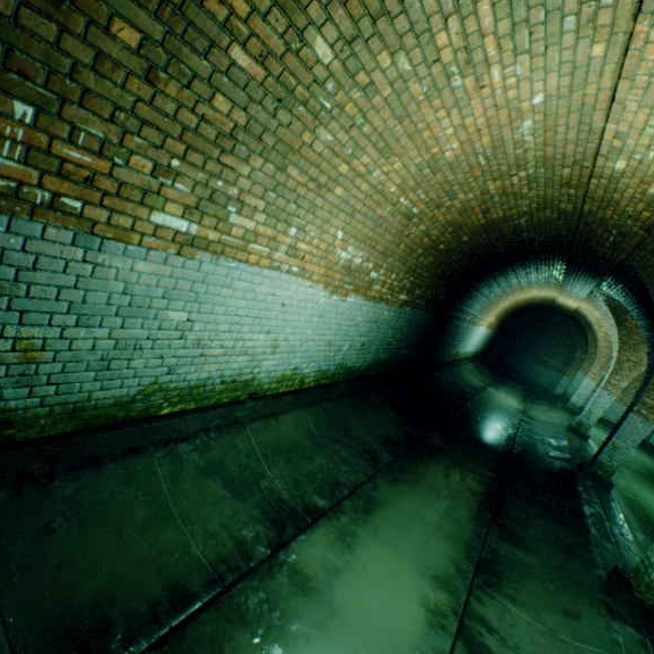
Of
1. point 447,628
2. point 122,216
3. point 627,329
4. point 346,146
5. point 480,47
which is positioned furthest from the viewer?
point 627,329

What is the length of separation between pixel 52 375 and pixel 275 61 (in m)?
2.55

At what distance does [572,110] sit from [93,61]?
3755 mm

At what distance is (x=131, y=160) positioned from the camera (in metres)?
2.16

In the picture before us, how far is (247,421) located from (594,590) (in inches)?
187

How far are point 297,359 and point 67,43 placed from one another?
12.6ft

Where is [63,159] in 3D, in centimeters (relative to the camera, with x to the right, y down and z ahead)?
(-141, -89, 191)

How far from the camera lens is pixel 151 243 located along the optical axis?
8.33 feet

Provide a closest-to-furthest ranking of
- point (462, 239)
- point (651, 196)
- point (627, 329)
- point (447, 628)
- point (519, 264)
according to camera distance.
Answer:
point (447, 628)
point (651, 196)
point (462, 239)
point (519, 264)
point (627, 329)

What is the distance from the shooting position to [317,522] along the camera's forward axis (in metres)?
4.08

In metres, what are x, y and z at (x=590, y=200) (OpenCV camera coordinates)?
(3.43, -1.64, 4.91)

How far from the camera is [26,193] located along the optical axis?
1.87 metres

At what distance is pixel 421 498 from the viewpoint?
553cm

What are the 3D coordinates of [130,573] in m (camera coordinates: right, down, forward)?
(-1.42, 1.78, 2.53)

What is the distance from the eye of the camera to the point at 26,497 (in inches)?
95.2

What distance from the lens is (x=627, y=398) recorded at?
20.2 meters

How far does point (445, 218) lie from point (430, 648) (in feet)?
16.9

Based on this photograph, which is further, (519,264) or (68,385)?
(519,264)

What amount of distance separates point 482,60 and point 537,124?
3.91ft

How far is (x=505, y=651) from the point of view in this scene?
3418 millimetres

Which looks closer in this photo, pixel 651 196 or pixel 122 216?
pixel 122 216

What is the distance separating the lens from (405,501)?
528 centimetres

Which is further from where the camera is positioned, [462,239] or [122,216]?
[462,239]
